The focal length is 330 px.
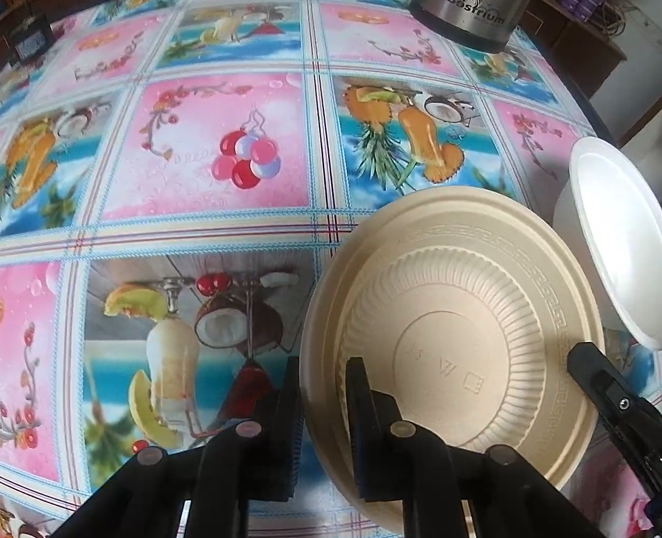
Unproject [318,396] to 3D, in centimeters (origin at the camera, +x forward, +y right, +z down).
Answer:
(9.7, -0.4, 4.0)

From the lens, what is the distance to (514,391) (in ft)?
0.46

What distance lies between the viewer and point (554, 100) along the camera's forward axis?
275mm

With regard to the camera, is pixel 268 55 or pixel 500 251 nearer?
pixel 500 251

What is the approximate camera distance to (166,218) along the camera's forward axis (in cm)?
16.0

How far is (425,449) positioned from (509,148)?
0.24 metres

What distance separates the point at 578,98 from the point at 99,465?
0.57m

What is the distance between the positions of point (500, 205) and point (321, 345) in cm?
10.3

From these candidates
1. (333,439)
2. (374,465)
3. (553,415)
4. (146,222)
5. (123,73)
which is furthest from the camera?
(123,73)

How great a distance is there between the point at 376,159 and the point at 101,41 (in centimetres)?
33.1

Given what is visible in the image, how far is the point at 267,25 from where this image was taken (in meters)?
0.24

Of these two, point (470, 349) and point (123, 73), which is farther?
point (123, 73)

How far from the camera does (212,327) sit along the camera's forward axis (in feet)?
0.47

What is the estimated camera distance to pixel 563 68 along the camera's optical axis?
323mm

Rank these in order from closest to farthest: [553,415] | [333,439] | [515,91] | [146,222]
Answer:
1. [333,439]
2. [553,415]
3. [146,222]
4. [515,91]

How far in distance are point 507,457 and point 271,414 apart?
0.210 feet

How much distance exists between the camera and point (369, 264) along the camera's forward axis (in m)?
0.13

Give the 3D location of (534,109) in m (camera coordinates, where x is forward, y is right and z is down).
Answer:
(0.255, 0.204, -0.162)

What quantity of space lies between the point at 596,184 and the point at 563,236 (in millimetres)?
78

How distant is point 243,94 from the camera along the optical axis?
20.1cm

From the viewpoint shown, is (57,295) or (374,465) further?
(57,295)

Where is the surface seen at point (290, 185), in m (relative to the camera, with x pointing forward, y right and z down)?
(0.177, -0.022, -0.046)

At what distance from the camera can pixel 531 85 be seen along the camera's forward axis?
27.7 centimetres
